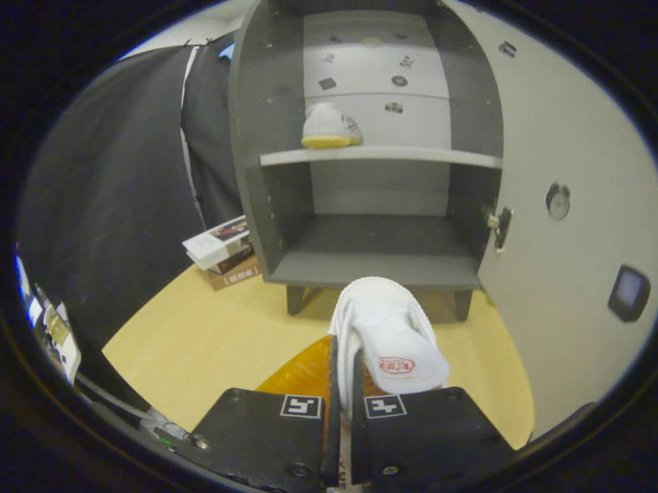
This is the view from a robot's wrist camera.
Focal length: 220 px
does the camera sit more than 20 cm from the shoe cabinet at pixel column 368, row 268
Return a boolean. True
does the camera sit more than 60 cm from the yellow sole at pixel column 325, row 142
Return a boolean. False
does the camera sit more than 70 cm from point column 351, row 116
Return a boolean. False
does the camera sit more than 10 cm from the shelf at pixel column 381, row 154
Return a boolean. True
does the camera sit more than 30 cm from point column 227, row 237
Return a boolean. True
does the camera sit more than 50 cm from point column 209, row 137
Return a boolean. True
